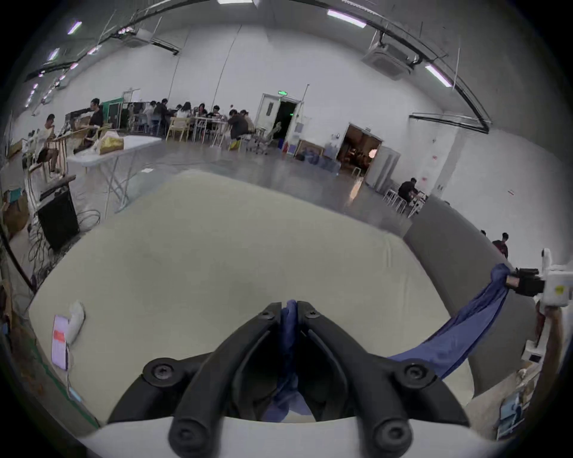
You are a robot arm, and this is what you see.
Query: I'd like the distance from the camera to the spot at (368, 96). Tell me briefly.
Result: It's about 4.83 metres away.
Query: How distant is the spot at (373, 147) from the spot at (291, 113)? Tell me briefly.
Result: About 3.75 metres, straight-line.
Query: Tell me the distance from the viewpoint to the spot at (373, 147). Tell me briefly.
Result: Its depth is about 6.21 metres.
